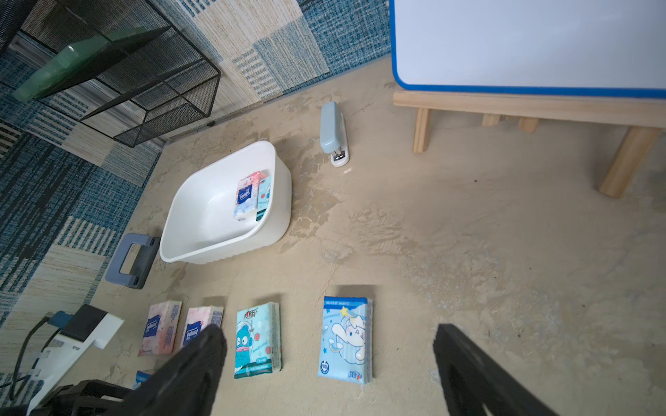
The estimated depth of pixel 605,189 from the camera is 8.2 inches.
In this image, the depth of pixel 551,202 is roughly 9.1 inches.
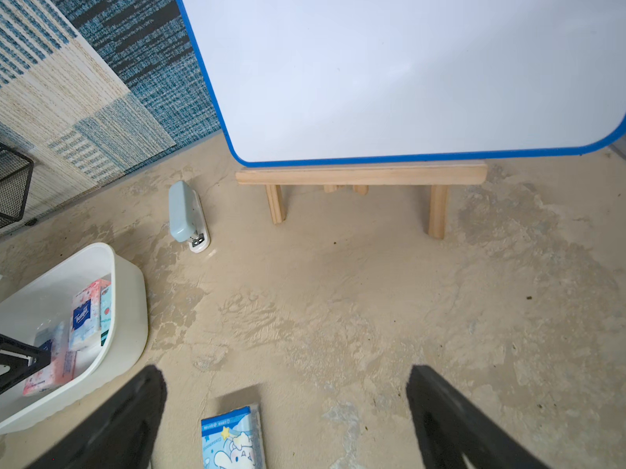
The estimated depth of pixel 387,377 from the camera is 9.7 inches.
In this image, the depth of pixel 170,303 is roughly 13.2 inches.
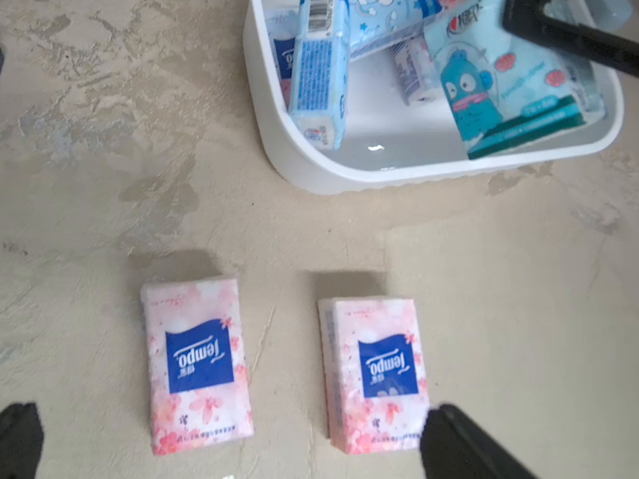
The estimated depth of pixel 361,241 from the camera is 11.1 inches.
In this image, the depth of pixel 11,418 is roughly 3.2 inches.
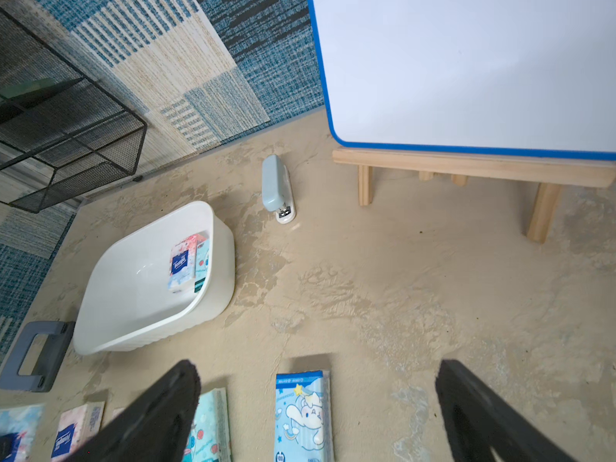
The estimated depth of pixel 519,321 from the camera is 8.9 inches.
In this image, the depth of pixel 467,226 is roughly 11.0 inches.
